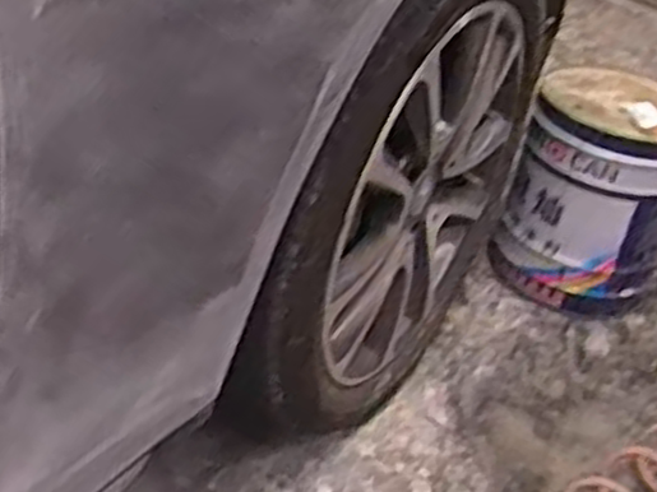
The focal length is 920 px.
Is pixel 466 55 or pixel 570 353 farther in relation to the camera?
pixel 570 353

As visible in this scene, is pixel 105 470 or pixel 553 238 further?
pixel 553 238

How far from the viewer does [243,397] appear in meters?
1.140

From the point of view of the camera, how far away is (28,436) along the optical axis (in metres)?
0.584

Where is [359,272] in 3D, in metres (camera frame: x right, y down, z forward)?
(0.033, 0.028, 1.001)

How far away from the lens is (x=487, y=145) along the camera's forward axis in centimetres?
120.6

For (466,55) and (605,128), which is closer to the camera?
(466,55)

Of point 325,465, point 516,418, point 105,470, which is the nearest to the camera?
point 105,470

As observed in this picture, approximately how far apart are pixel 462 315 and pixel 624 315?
0.852 ft

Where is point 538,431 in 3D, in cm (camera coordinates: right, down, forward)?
(29.7, 26.1, 129.3)

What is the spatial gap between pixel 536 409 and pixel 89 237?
2.922 feet

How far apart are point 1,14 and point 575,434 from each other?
1.034 metres

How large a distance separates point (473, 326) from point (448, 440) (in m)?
0.237

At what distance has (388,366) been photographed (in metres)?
1.201

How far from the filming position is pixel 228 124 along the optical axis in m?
0.604

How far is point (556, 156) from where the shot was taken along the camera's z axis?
1.351 metres

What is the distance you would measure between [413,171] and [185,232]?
469 millimetres

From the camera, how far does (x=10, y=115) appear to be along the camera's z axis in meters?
0.436

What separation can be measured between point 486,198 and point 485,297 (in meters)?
0.218

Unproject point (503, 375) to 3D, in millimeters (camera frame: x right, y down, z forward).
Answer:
(252, 187, 1323)

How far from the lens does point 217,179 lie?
0.627 m

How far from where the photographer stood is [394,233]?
40.90 inches

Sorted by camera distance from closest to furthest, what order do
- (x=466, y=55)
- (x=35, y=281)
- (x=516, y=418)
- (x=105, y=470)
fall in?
(x=35, y=281)
(x=105, y=470)
(x=466, y=55)
(x=516, y=418)
